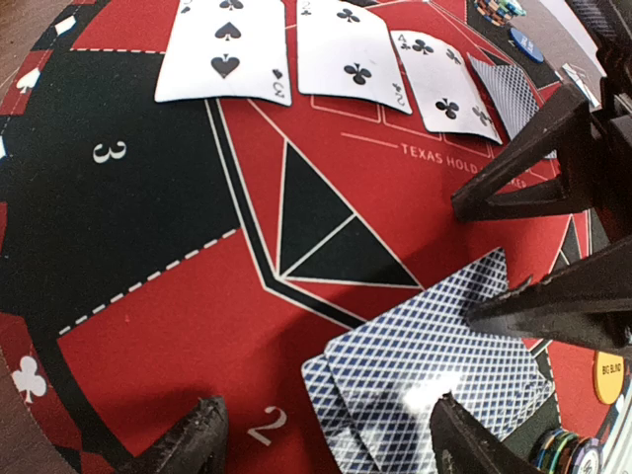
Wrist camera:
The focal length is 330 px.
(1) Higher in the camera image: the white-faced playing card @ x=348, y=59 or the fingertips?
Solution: the white-faced playing card @ x=348, y=59
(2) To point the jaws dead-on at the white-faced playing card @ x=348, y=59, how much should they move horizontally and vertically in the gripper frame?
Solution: right by 0.9 centimetres; up by 11.0 centimetres
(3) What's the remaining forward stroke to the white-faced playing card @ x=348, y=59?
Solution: about 11.7 centimetres
